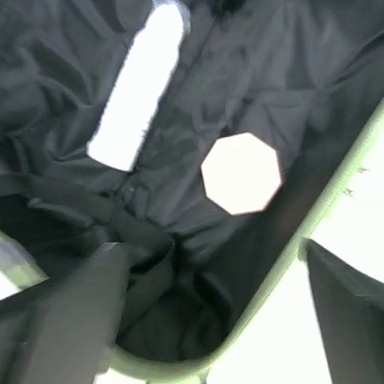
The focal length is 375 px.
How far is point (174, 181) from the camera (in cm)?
35.4
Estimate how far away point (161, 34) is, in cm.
35.1
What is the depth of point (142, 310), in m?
0.308
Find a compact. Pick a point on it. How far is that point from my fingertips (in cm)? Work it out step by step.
Where the fingertips would meet: at (214, 248), depth ≈ 14.9 cm
Compact: at (241, 172), depth ≈ 31.2 cm
Forward = object depth - fingertip depth = 31.2 - 14.9 = 16.3 cm
Right of the fingertips ≈ 1.7 cm
Down from the fingertips ≈ -4.2 cm
Distance = √(forward² + right² + down²) = √(16.3² + 1.7² + (-4.2)²) = 16.9 cm
